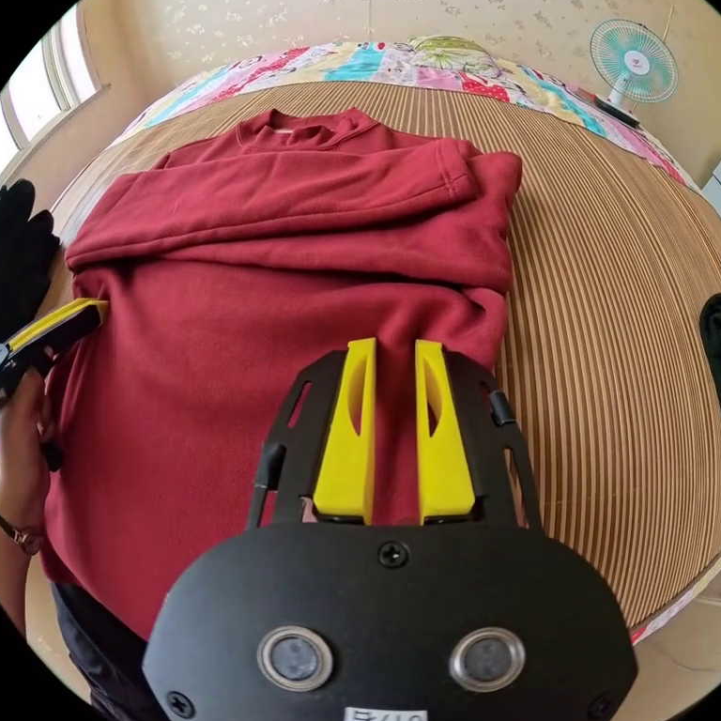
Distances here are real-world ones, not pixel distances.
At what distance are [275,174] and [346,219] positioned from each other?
97 millimetres

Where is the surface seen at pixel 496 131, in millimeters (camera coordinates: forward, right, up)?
(302, 220, 393)

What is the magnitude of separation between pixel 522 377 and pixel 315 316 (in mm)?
149

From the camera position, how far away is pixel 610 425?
14.4 centimetres

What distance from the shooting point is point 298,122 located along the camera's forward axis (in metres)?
0.263

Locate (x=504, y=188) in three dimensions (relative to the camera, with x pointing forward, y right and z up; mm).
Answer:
(159, 111, 137)

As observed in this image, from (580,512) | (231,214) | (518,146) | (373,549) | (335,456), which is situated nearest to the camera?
(373,549)

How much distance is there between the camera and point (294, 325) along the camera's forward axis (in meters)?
0.155

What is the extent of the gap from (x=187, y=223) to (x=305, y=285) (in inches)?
5.08

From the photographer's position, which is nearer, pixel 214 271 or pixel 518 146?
pixel 214 271

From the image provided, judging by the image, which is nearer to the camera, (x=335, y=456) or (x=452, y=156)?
(x=335, y=456)

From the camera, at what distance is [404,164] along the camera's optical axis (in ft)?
0.585

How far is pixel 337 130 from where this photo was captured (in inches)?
9.69

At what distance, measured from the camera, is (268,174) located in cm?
19.4

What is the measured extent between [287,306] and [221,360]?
0.054 m

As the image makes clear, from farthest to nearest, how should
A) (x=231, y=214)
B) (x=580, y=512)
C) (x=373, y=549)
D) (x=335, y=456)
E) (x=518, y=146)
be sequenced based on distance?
(x=518, y=146), (x=231, y=214), (x=580, y=512), (x=335, y=456), (x=373, y=549)

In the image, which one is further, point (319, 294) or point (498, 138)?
point (498, 138)

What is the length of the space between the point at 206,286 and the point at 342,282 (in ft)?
0.336

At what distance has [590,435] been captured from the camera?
0.144 metres

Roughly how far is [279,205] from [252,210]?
22 mm

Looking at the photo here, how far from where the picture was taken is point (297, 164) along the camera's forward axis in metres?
0.194

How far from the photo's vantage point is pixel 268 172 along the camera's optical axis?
195 millimetres

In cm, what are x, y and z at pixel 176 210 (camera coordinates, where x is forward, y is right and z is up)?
(19.4, -18.2, 13.8)
